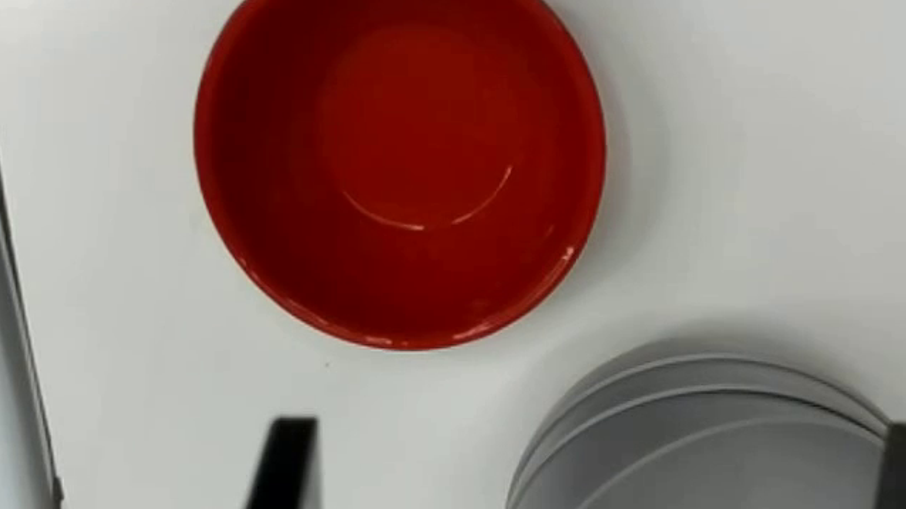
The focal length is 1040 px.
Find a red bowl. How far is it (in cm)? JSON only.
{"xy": [401, 148], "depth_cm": 45.9}
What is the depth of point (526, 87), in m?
0.433
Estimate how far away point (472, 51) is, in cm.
43.7
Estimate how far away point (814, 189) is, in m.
0.434
